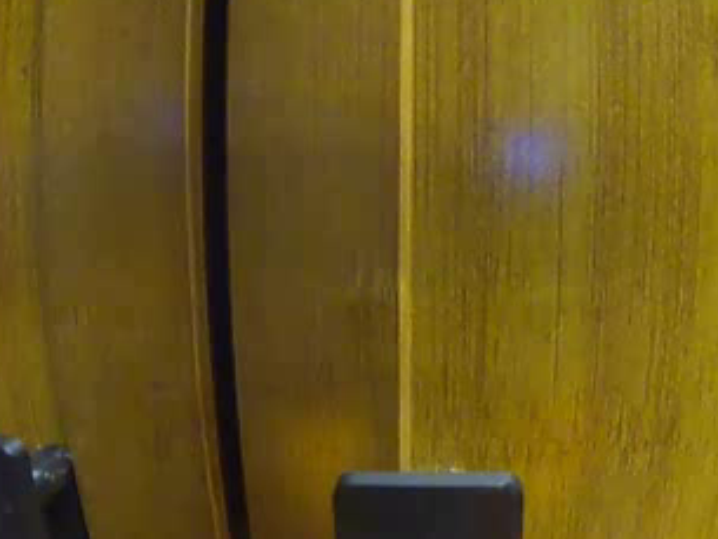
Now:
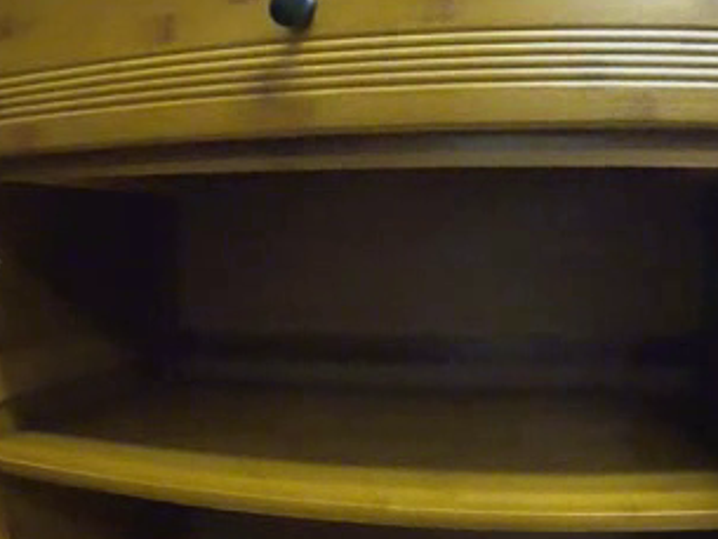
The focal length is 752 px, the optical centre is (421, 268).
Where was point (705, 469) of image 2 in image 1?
out of view
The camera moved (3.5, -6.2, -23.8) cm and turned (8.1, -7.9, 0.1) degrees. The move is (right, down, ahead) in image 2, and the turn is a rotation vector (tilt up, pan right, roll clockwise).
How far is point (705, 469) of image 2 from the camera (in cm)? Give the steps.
Same point in image 1: out of view, so can't triangulate
Depth ≈ 47.2 cm
